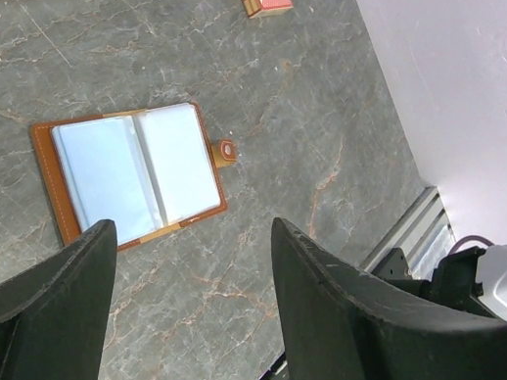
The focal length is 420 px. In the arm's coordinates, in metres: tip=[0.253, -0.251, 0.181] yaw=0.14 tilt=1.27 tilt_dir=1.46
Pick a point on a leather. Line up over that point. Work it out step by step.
Leather: at (49, 160)
Where the gripper would land: (33, 265)
Offset right in the picture ~ 0.001 m
Offset up in the picture ~ 0.071 m
Picture right, in the arm's axes = (cos(yaw), sin(yaw)) = (cos(0.14), sin(0.14)) = (0.990, 0.140)
Picture up, in the arm's axes = (-sin(yaw), cos(yaw)) = (-0.140, 0.990)
Move = offset right * picture right + offset up * picture up = 0.001 * (0.990, 0.140) + 0.071 * (-0.140, 0.990) = (-0.009, 0.070) m
Target = tip + move = (0.253, -0.251) + (-0.009, 0.070) = (0.244, -0.181) m
Distance to move = sqrt((-0.009)**2 + 0.070**2) = 0.071 m
Lined up before the move (within 0.02 m)? 0.071 >= 0.02, so no
